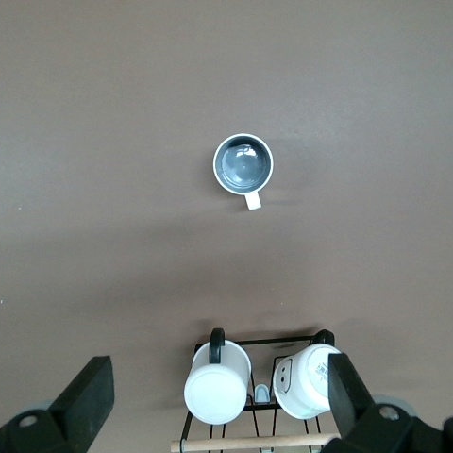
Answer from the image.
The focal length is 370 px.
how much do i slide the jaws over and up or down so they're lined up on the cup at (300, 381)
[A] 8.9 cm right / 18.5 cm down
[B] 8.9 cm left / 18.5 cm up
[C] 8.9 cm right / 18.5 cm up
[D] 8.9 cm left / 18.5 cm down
[A]
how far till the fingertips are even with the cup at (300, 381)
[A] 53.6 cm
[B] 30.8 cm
[B]
